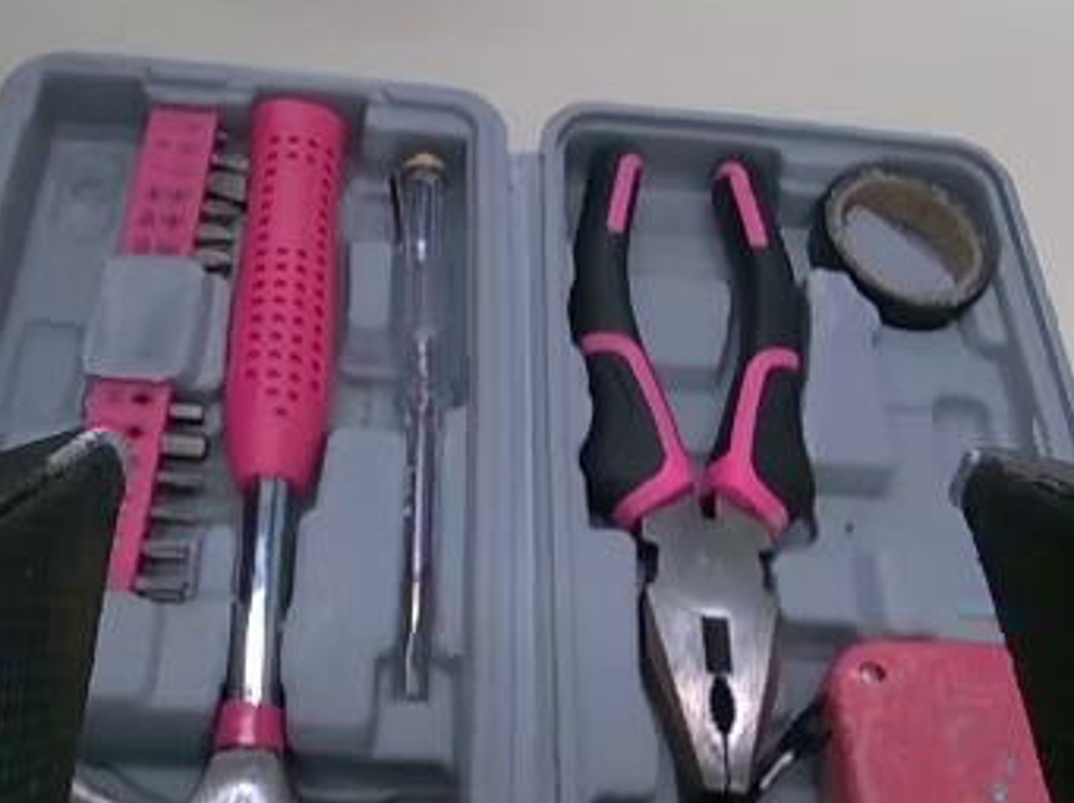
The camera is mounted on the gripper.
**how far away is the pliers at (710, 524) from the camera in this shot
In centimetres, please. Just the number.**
25.2

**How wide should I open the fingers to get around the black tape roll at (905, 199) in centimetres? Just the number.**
4.3

